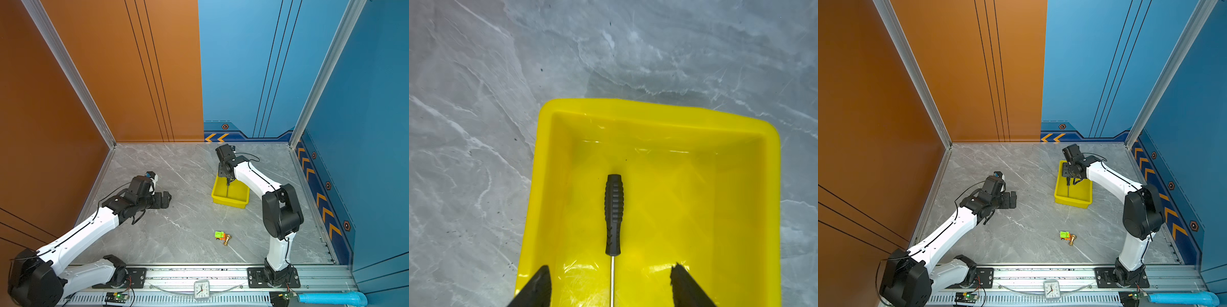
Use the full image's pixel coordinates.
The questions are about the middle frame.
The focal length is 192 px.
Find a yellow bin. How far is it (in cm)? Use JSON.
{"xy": [728, 124], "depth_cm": 14.2}
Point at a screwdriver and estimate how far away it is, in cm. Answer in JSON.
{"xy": [613, 213], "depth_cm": 18.6}
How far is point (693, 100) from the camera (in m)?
0.222
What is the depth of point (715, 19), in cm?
23.7
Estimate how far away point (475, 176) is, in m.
0.215
